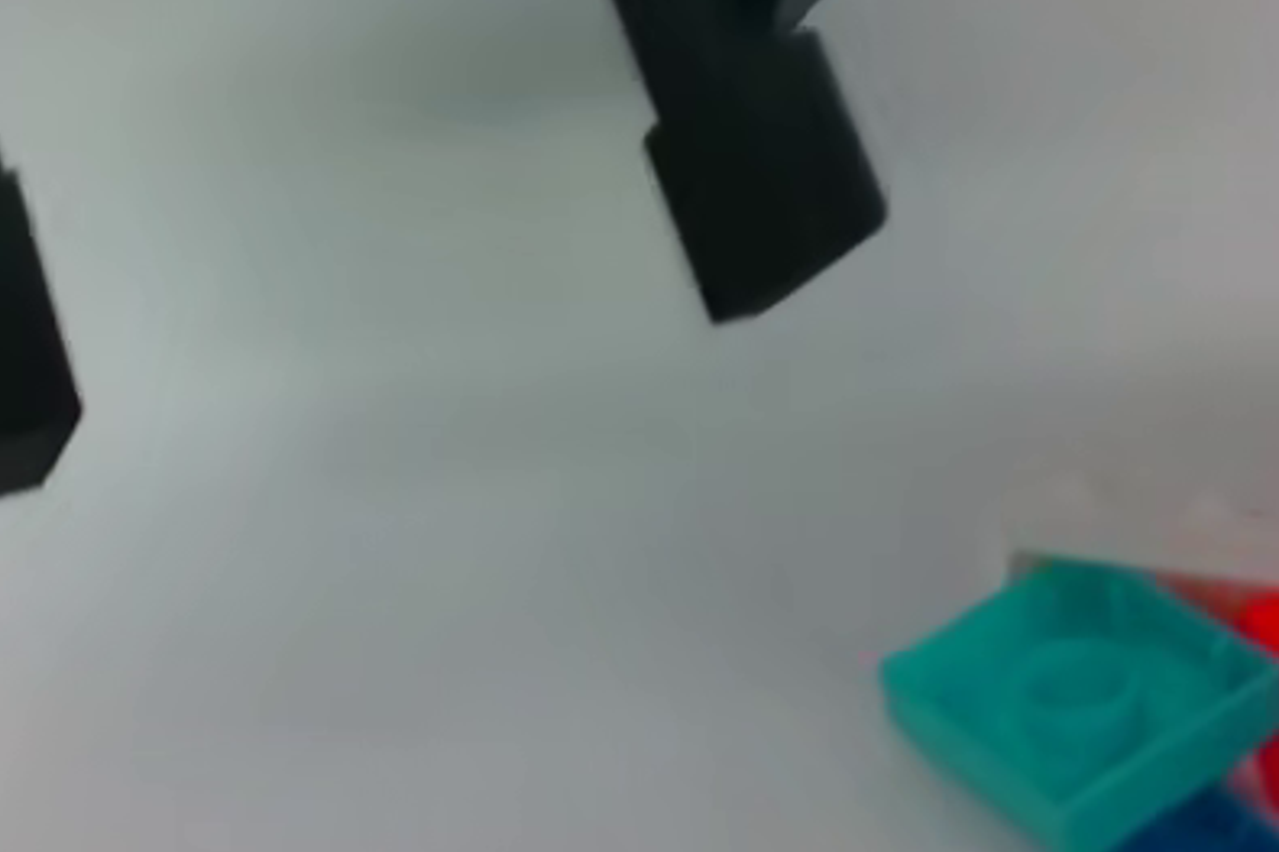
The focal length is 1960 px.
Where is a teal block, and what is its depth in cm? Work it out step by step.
Location: (1086, 698)
Endpoints: (961, 780), (1210, 616)
Apparent size = √((1210 − 961)² + (780 − 616)²) = 298 px
Physical size ≈ 3.4 cm
Depth = focal length × physical size / apparent size = 1960 × 3.4 / 298 = 22.4 cm
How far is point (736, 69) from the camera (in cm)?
15.4
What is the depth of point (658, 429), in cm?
27.3
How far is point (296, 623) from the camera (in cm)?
26.2
